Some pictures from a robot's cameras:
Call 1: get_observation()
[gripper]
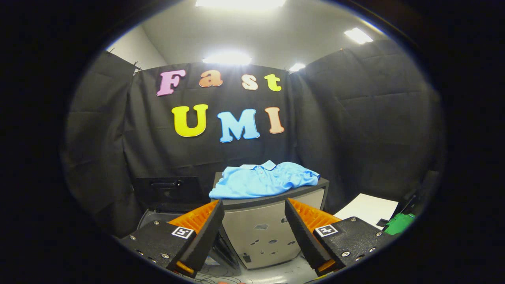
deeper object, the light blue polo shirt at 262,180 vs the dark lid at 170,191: the dark lid
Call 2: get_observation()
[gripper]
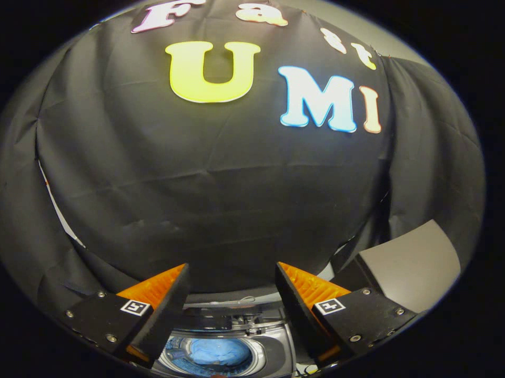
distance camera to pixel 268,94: 542 millimetres
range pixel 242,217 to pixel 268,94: 558 millimetres
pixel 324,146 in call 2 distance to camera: 676 millimetres
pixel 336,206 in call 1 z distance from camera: 955 millimetres
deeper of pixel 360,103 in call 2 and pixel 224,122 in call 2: pixel 360,103 in call 2
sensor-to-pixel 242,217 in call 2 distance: 683 millimetres
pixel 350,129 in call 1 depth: 855 millimetres
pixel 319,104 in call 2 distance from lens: 596 millimetres
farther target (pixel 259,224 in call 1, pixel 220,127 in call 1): pixel 220,127 in call 1
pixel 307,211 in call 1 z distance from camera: 107 millimetres
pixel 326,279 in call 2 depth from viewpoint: 1103 millimetres
